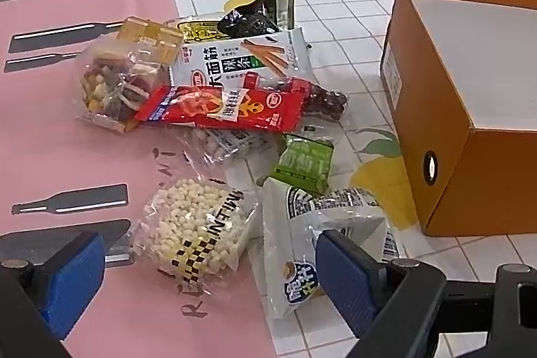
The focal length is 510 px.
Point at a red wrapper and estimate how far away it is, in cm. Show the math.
Position in the image: (201, 106)
Edges: (147, 102), (301, 113)
Size in pixels = √((301 − 147)² + (113 − 102)²) = 154 px
Actual size ≈ 14.1 cm
Depth = focal length × actual size / size in pixels = 510 × 14.1 / 154 = 46.7 cm
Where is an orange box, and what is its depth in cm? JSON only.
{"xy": [529, 109], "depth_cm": 48.3}
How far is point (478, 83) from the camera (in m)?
0.511
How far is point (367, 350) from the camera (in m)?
0.069
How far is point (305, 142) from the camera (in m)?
0.399
